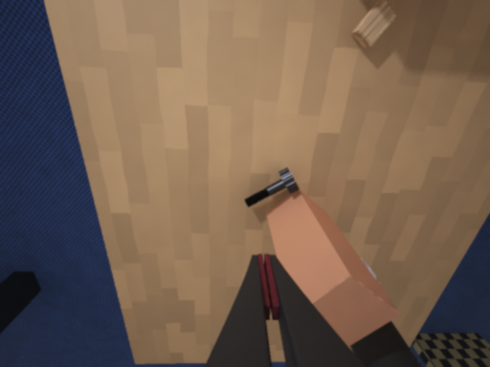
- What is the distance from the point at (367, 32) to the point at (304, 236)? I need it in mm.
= 191
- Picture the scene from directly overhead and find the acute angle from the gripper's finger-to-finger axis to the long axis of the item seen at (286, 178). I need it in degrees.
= 30
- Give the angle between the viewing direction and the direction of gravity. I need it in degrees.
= 24
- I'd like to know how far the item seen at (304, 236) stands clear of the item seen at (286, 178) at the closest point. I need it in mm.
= 5
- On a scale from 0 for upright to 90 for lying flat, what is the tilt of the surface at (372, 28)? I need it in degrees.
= 90
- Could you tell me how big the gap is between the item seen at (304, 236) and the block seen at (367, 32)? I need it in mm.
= 155
